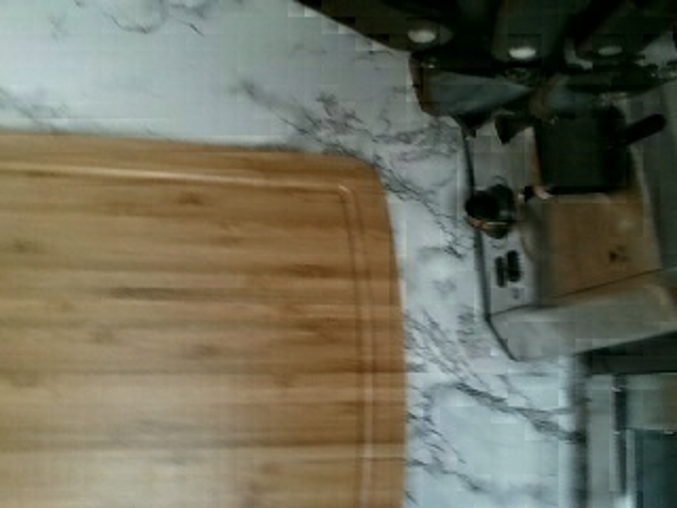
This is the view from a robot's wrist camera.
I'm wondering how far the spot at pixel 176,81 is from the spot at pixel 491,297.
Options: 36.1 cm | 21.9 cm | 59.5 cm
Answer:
21.9 cm
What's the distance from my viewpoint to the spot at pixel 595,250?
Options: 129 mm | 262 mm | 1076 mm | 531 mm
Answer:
262 mm
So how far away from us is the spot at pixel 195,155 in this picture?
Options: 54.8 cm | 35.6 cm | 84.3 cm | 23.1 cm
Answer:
35.6 cm
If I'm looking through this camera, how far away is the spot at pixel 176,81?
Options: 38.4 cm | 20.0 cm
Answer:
38.4 cm
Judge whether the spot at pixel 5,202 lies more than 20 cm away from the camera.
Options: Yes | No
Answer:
Yes
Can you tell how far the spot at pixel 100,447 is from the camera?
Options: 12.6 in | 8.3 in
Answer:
12.6 in
